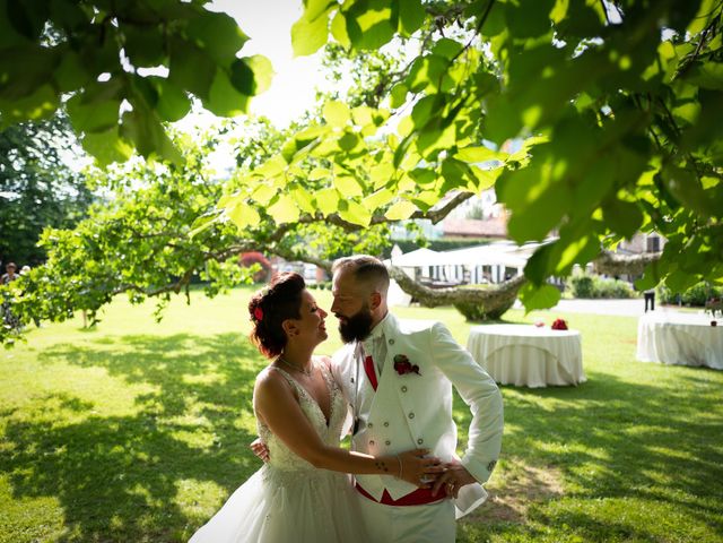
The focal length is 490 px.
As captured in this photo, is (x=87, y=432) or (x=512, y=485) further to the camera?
(x=87, y=432)

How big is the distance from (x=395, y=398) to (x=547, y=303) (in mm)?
1076

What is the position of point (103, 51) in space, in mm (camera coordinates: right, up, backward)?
(-596, 508, -1125)

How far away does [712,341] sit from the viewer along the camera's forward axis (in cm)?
1173

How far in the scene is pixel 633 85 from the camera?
85 centimetres

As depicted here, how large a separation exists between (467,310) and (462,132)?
61.3 feet

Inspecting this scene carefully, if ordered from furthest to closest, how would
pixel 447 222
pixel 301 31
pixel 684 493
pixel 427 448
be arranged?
pixel 447 222 → pixel 684 493 → pixel 427 448 → pixel 301 31

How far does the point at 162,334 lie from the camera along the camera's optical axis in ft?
55.3

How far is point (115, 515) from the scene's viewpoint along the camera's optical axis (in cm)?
481

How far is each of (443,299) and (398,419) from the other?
453cm

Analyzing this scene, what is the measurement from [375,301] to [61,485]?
198 inches

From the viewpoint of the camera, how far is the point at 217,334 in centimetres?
1722

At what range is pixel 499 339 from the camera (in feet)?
34.3

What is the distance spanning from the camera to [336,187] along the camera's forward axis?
2119 mm

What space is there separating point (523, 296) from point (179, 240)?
668cm

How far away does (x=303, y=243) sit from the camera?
10.4 metres

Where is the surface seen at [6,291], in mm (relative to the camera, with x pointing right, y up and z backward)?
(-4979, -277, -6824)

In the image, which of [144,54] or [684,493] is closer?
[144,54]

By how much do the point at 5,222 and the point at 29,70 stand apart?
31496 millimetres

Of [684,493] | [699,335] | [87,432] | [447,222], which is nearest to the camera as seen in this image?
[684,493]

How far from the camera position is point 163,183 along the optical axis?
754 centimetres

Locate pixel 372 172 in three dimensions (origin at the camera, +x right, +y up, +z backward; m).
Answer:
(0.05, 0.42, -2.05)

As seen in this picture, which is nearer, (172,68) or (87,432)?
(172,68)
